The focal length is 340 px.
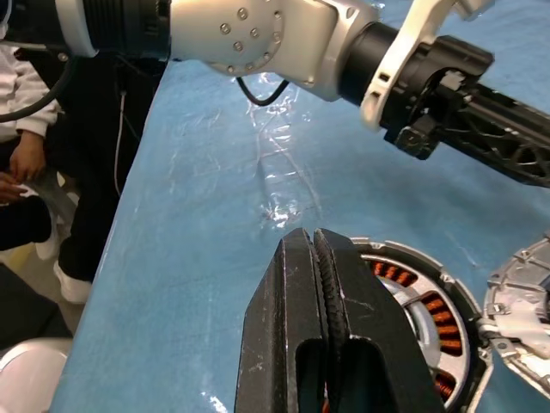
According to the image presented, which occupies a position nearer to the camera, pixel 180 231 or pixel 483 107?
pixel 483 107

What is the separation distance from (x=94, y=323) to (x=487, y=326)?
202 mm

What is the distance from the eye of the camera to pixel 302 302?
0.066 meters

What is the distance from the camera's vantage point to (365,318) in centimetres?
6.2

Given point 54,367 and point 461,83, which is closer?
point 461,83

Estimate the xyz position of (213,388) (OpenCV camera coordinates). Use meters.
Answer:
(-0.028, 0.086, 0.160)

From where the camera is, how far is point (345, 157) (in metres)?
0.264

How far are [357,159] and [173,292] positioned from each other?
163 millimetres

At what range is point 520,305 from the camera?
122mm

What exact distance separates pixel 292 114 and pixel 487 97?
191 millimetres

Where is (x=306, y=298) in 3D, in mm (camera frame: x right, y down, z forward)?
(7, 18, 67)

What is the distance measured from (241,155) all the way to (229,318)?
0.153 m

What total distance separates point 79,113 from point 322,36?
2.723 feet

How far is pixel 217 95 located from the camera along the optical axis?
38.7 centimetres

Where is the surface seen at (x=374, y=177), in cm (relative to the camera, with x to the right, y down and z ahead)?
(7.2, -2.1, 24.1)

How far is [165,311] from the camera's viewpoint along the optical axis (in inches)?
7.70

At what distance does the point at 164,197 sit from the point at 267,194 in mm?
86

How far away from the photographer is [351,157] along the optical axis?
0.262m

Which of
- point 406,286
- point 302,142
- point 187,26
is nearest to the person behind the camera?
point 406,286

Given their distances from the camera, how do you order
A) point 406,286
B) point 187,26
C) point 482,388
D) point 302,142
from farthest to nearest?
point 302,142 > point 187,26 > point 406,286 > point 482,388

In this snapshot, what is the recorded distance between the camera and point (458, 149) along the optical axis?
0.563 feet

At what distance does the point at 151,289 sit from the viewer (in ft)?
0.685

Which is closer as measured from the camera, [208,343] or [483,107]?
[483,107]
